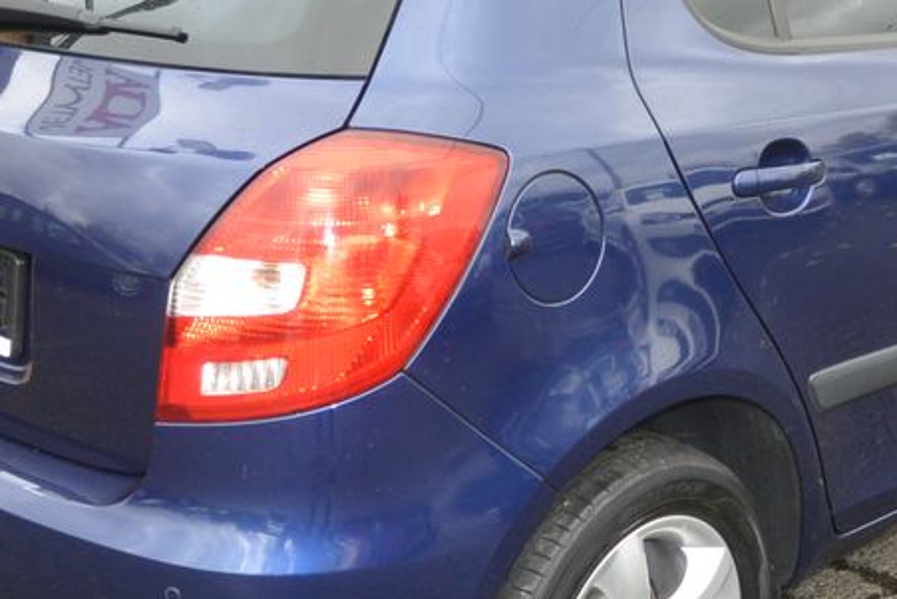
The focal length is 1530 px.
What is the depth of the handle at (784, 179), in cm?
195.4
